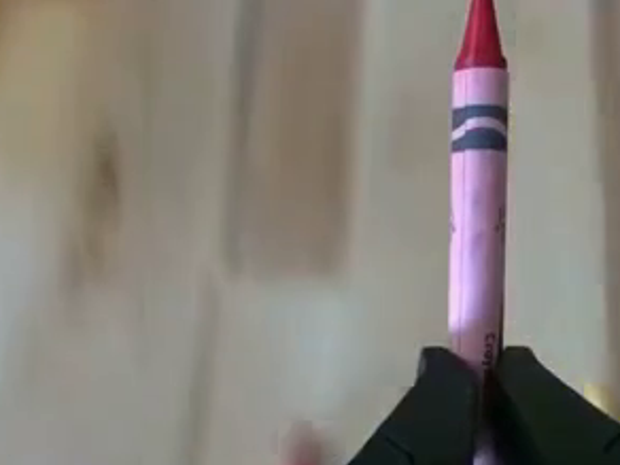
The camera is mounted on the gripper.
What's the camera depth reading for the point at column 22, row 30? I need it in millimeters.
262 mm.
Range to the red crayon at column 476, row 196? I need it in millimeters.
96 mm.
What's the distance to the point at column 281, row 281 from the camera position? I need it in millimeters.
227 mm.
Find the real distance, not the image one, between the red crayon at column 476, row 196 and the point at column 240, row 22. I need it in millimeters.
186 mm.
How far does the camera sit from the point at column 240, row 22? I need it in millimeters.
262 mm.
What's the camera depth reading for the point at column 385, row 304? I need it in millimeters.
222 mm.
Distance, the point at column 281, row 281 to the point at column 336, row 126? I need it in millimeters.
59 mm.
